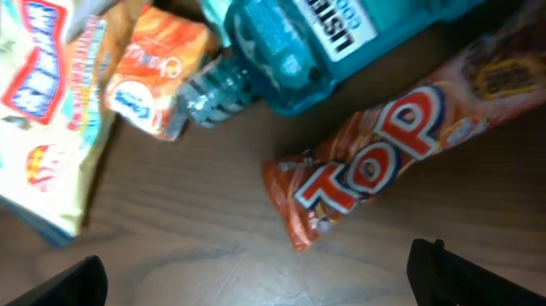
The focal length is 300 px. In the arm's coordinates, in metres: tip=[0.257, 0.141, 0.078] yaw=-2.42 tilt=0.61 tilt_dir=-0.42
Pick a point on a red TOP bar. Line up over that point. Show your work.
Red TOP bar: at (375, 157)
Going straight down, the gripper lands at: (289, 240)
Gap right in the picture ≈ 0.047 m
Gap up in the picture ≈ 0.045 m
Picture right, in the arm's axes = (cos(yaw), sin(yaw)) = (cos(-2.42), sin(-2.42)) = (-0.751, -0.661)
Picture up, in the arm's axes = (-sin(yaw), cos(yaw)) = (0.661, -0.751)
Move = gap right × picture right + gap up × picture up = 0.047 × (-0.751, -0.661) + 0.045 × (0.661, -0.751) = (-0.006, -0.065) m
New position = tip + move = (0.257, 0.141) + (-0.006, -0.065) = (0.251, 0.076) m
Distance to move = √((-0.006)² + (-0.065)²) = 0.065 m
Lined up already (within 0.02 m)? 0.065 ≥ 0.02, so no
